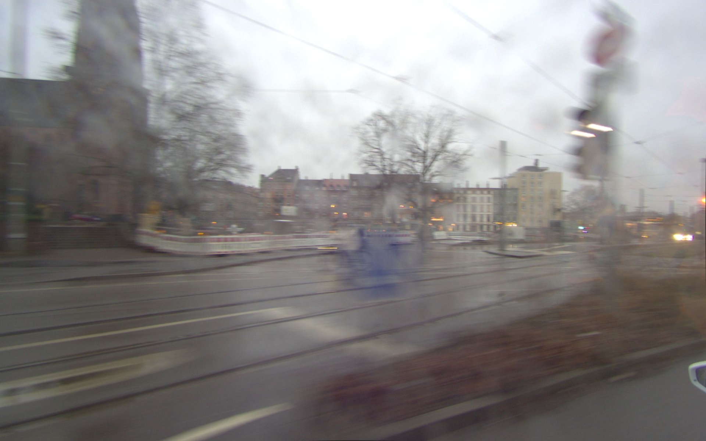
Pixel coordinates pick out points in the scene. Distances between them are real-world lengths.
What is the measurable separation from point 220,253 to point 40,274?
33.5 ft

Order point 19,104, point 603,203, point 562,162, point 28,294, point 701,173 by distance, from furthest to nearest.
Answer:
point 701,173 → point 19,104 → point 28,294 → point 562,162 → point 603,203

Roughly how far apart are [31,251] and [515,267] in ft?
68.2

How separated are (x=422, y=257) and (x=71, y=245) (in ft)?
79.9

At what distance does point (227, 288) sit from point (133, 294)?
5686 millimetres

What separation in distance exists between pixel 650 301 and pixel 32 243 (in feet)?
77.2

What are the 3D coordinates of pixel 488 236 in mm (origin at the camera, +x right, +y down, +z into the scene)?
(15528, 1508, 42234)

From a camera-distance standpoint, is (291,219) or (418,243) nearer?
(418,243)

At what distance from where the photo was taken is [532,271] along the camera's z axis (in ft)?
14.3

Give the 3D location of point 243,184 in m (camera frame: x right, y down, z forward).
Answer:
(-6.49, -2.16, 20.94)

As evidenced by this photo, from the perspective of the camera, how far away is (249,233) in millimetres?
21742

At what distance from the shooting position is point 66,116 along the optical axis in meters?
26.2

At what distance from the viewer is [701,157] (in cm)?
1630

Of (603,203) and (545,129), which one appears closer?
(603,203)

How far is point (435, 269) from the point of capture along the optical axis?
2.75 meters

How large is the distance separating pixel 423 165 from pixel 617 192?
55194 millimetres

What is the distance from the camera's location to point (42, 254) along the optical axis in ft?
48.6

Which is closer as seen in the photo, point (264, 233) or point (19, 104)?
point (19, 104)

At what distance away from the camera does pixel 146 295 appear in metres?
21.1

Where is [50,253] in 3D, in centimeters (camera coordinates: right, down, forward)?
(-1285, 122, 1526)

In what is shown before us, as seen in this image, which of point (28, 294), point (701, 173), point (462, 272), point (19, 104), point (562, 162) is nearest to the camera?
point (462, 272)

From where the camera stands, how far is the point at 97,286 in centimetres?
816

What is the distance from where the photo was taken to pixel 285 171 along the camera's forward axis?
992 inches
